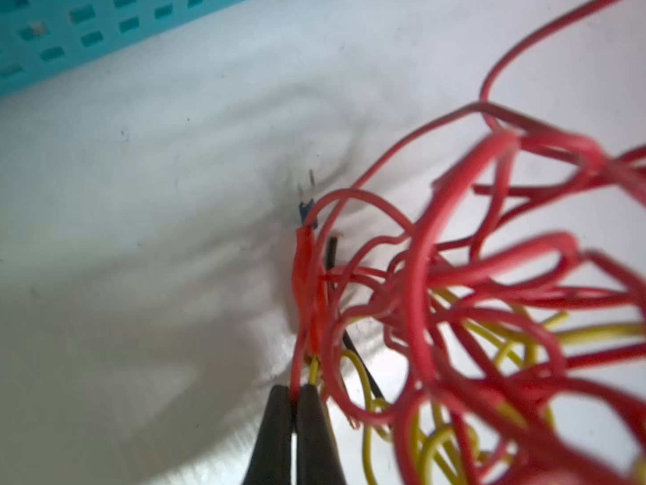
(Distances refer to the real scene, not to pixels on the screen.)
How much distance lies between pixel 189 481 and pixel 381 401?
80mm

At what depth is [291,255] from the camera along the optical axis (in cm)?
11.7

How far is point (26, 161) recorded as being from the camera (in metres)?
0.082

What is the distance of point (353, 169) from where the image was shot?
0.420 feet

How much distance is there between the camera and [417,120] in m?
0.142

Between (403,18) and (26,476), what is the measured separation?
0.215m

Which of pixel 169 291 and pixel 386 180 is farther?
pixel 386 180

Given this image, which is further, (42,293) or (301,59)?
(301,59)

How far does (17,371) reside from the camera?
3.22 inches

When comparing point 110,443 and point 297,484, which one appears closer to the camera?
point 297,484

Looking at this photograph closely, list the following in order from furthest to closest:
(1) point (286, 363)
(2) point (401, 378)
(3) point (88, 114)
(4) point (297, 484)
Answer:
(2) point (401, 378) → (1) point (286, 363) → (3) point (88, 114) → (4) point (297, 484)

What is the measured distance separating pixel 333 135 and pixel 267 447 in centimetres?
10.4

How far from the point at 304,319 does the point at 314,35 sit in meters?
0.108

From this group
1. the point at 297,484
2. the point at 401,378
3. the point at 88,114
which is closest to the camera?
the point at 297,484

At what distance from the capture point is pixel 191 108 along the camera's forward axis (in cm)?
10.1

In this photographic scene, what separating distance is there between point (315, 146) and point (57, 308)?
0.104 m

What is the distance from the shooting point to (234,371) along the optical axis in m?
0.109

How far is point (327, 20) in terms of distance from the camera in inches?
4.85

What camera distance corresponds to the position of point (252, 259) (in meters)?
0.111

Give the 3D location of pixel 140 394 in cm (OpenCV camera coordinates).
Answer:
(-6.2, 4.8, 9.6)

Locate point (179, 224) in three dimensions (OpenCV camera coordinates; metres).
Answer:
(-0.051, -0.006, 0.100)

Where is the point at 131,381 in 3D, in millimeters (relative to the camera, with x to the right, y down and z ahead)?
(-64, 43, 95)
